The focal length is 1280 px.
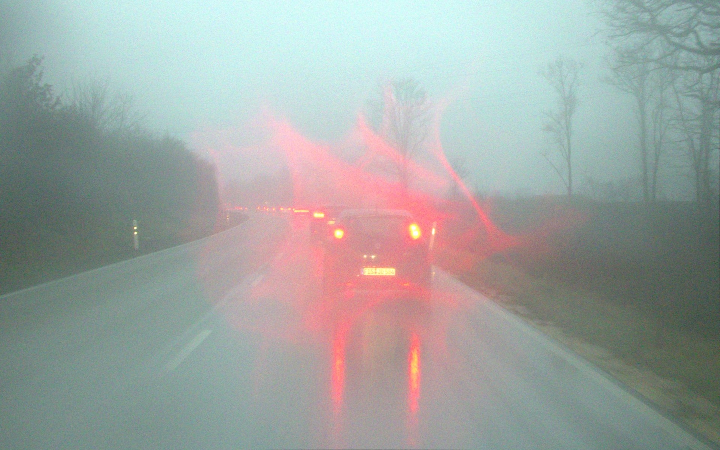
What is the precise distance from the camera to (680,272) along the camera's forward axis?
28.0 metres

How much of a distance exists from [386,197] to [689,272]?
38.0 ft

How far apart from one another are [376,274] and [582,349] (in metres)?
5.24

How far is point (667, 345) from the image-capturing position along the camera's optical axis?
13.5 metres

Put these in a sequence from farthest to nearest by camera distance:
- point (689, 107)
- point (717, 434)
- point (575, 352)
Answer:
point (689, 107) → point (575, 352) → point (717, 434)

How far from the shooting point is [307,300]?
18.6m

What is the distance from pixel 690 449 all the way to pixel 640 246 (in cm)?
2666

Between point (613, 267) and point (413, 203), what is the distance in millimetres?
17829

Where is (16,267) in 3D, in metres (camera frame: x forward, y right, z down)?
(32.11, -8.52, 1.16)

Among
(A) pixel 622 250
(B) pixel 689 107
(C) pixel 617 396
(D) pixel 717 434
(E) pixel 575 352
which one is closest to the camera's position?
(D) pixel 717 434

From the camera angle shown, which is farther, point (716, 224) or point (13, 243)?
point (13, 243)

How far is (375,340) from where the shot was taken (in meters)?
18.6

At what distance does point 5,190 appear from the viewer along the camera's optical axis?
3784cm

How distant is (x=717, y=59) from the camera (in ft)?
94.7

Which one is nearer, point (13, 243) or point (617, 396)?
point (617, 396)

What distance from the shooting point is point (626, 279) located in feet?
101

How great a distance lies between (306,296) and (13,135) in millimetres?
22004

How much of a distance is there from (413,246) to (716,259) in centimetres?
1158

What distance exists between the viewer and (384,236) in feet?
61.1

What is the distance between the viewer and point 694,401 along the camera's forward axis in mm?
10169

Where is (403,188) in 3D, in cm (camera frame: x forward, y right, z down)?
(1864, 66, -46)

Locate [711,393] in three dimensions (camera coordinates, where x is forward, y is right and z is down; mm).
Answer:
(10642, 2931, 1427)

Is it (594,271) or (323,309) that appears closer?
(323,309)
